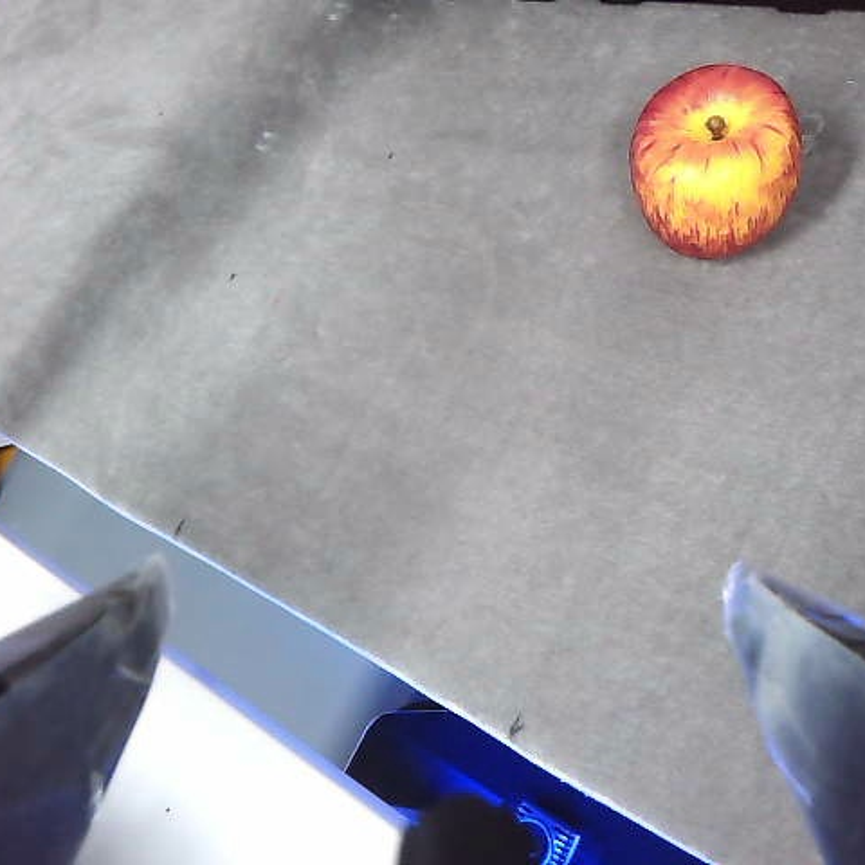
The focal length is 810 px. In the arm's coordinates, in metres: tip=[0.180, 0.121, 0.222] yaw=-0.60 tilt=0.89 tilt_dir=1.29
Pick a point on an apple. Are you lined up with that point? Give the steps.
Apple: at (714, 154)
Spot straight below the gripper: (652, 733)
Error right in the image ≈ 0.055 m
Error up in the image ≈ 0.208 m
Image right, in the arm's axes = (cos(yaw), sin(yaw)) = (cos(-0.60), sin(-0.60)) = (0.825, -0.565)
Image up, in the arm's axes = (-sin(yaw), cos(yaw)) = (0.565, 0.825)
Move = error right * image right + error up * image up = 0.055 * (0.825, -0.565) + 0.208 * (0.565, 0.825) = (0.163, 0.141) m
New position = tip + move = (0.180, 0.121) + (0.163, 0.141) = (0.343, 0.262) m
Distance to move = sqrt(0.163^2 + 0.141^2) = 0.216 m
Lined up (within 0.02 m)? 0.216 >= 0.02, so no
